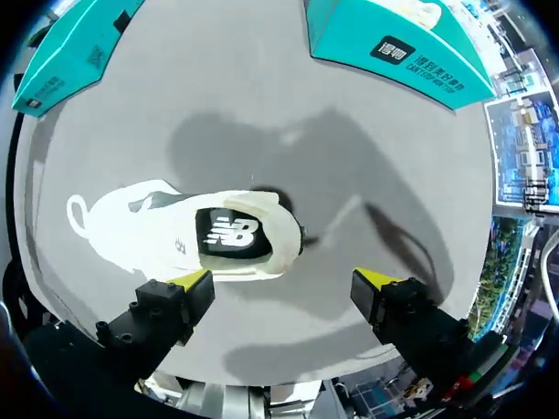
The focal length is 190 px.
Pixel <346, 126> lies at roughly 24.7 cm from the camera.
When pixel <441, 275> and pixel <153, 218> are compared by distance to the camera, the closer is pixel <153, 218>.
Pixel <290, 207> has a depth from the camera of 24.9 cm.
Seen from the camera, pixel <168, 80> lies at a depth of 21.0 cm.
The range from the camera to pixel <280, 297> is 26.0 cm.
From where the picture was taken, pixel <193, 238> is about 14.9 cm away.
Pixel <193, 238> and pixel <153, 218> are 4.4 cm apart.
